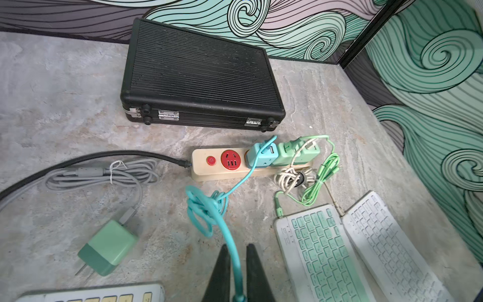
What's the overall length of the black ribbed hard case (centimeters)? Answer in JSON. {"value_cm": 28.8}
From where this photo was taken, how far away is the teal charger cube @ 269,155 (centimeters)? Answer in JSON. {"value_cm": 26.5}
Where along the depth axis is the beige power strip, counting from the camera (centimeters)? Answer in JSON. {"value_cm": 28.1}
